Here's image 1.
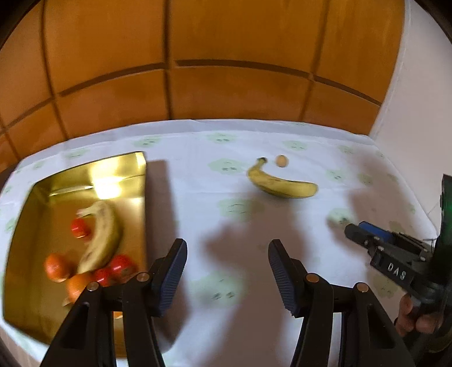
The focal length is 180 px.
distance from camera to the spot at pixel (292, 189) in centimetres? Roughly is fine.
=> about 27 cm
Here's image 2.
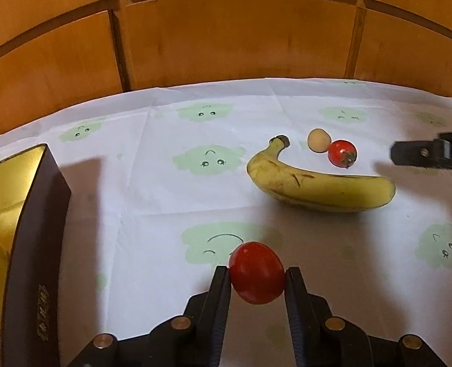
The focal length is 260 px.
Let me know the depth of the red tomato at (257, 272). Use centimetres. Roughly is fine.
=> about 11 cm
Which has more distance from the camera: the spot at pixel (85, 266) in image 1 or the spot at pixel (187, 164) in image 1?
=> the spot at pixel (187, 164) in image 1
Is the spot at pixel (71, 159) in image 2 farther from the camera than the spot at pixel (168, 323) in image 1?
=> yes
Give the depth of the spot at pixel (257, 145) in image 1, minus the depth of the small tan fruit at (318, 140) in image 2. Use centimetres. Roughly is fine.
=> 15 cm
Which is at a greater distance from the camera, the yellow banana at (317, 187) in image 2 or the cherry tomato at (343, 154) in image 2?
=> the cherry tomato
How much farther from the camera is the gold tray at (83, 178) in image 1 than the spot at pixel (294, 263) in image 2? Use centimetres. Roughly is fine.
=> 9 cm
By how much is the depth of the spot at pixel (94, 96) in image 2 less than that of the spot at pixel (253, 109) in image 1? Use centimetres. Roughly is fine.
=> 9 cm
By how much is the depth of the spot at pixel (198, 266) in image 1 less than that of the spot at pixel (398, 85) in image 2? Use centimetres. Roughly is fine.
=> 22 cm
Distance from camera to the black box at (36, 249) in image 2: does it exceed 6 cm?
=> yes
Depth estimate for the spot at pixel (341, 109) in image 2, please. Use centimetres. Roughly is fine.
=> about 32 cm
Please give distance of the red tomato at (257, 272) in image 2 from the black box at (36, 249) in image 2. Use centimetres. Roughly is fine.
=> about 14 cm
